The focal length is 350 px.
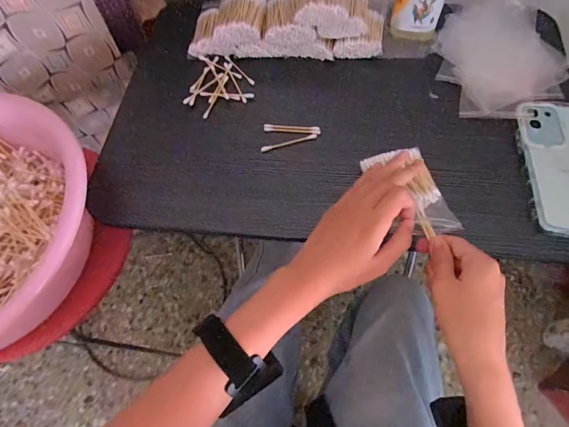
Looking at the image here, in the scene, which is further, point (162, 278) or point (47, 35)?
point (162, 278)

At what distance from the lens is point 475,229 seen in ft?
1.30

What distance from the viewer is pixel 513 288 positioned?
79.7 centimetres

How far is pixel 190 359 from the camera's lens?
0.924ft

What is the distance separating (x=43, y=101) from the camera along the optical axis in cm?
64.1

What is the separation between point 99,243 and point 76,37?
367mm

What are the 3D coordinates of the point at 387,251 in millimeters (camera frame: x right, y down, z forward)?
(92, 34, 308)

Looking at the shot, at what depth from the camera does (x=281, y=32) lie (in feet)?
1.49

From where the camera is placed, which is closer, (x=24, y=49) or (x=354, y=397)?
(x=354, y=397)

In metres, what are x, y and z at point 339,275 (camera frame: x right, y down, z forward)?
(0.049, 0.054, 0.304)

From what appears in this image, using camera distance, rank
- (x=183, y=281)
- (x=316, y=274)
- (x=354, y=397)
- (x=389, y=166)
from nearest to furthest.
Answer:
(x=316, y=274) < (x=389, y=166) < (x=354, y=397) < (x=183, y=281)

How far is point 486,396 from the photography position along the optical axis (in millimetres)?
246

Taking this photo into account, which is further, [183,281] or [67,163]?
[183,281]

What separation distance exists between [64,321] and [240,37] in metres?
0.42

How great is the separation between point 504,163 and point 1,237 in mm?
597

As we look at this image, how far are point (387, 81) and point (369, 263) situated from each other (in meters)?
0.28

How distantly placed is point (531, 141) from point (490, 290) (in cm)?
22.1

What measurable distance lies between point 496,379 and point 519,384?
2.085ft

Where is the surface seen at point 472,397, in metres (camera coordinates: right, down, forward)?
(0.138, 0.135, 0.252)

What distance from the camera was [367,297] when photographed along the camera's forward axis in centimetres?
62.2

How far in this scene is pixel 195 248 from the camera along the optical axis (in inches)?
36.50

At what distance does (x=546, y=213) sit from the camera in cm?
36.0

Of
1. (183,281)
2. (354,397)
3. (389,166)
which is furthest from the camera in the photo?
(183,281)
